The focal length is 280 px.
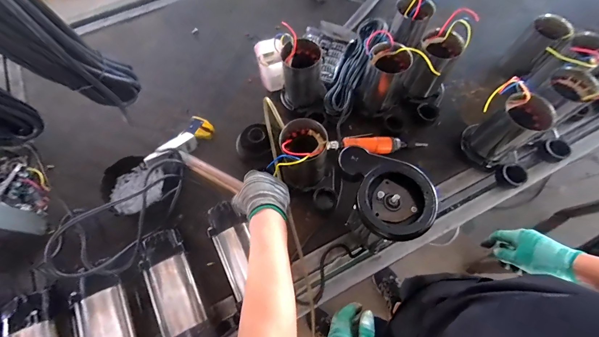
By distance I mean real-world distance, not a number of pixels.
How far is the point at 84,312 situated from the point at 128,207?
0.22m

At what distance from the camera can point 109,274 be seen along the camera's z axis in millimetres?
530

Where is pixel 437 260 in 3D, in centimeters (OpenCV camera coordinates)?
(60.1, 40.1, 122.1)

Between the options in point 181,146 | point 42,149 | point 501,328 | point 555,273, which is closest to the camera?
point 501,328

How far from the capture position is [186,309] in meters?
0.52

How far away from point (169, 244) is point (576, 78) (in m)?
0.90

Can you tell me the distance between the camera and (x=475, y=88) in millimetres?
773

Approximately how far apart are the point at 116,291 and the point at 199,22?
757 mm

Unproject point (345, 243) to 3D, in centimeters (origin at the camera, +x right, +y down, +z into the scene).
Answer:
(10.4, 16.8, 63.1)

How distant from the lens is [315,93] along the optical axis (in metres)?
0.70

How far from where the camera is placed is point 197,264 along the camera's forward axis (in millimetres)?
591

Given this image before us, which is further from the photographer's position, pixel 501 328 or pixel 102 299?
pixel 102 299

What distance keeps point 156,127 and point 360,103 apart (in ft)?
1.75

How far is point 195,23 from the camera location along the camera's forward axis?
2.827 feet

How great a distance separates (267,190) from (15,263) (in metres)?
0.58

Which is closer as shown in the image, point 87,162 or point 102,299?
point 102,299

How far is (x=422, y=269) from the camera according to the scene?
1241 millimetres

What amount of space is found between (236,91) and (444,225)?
620mm

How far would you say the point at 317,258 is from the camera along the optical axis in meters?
0.60

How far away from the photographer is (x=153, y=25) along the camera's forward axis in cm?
87.3

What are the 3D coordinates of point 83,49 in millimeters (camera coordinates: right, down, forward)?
(-235, -130, 306)

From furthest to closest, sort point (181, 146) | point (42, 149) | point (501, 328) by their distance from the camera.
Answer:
point (42, 149)
point (181, 146)
point (501, 328)

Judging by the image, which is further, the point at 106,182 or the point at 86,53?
the point at 106,182
